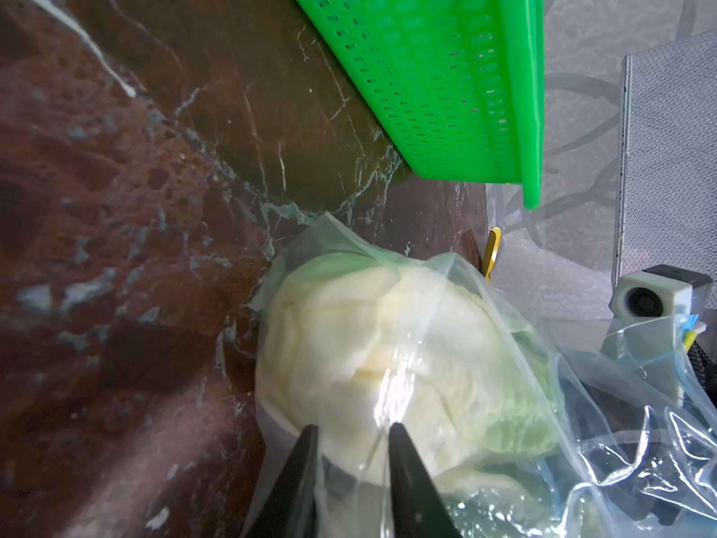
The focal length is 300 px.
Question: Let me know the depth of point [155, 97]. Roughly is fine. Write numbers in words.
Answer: Nine centimetres

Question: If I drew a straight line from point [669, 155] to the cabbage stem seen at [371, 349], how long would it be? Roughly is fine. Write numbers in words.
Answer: Sixty-six centimetres

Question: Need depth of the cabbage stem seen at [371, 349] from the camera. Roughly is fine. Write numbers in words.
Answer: Ten centimetres

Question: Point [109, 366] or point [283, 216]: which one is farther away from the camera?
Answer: Point [283, 216]

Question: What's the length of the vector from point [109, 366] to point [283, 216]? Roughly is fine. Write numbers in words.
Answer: Eight centimetres

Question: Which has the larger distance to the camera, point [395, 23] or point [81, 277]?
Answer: Point [395, 23]

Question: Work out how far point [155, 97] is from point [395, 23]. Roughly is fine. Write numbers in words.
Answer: Ten centimetres

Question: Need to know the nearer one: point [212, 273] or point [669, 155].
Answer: Point [212, 273]

